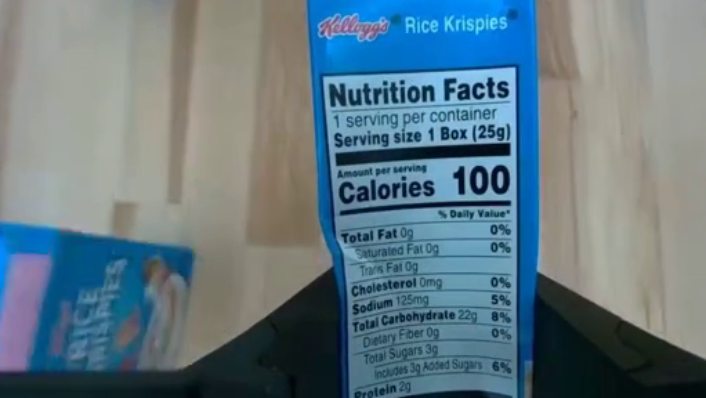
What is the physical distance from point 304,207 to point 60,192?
161 mm

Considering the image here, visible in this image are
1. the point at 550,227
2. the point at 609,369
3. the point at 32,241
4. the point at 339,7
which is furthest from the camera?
the point at 550,227

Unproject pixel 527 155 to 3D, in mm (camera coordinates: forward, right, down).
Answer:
(87, 35, -9)

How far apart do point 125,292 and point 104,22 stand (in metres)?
0.206

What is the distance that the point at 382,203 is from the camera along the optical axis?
0.294ft

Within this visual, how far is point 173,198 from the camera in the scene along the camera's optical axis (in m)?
0.298

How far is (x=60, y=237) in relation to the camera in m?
0.175

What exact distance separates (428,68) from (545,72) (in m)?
0.244

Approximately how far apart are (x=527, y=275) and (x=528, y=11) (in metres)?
0.052

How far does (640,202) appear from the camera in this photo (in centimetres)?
27.4

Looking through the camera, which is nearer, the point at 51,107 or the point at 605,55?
the point at 605,55

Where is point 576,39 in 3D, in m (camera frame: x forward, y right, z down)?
(0.294, 0.153, -0.109)

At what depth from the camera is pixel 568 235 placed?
27.4 centimetres

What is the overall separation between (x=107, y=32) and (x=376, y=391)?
326 millimetres

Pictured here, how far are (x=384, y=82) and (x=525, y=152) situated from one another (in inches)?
1.23

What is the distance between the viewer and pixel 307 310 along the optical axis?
78 millimetres

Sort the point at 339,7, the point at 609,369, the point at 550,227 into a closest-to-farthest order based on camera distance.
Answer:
the point at 609,369 → the point at 339,7 → the point at 550,227

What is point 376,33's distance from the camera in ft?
0.278

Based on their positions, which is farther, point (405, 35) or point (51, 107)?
point (51, 107)

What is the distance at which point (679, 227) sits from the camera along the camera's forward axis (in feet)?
0.883

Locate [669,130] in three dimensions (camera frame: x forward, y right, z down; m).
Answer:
(0.279, 0.210, -0.045)

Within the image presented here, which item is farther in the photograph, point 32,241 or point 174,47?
point 174,47

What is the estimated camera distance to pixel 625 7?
29.5cm
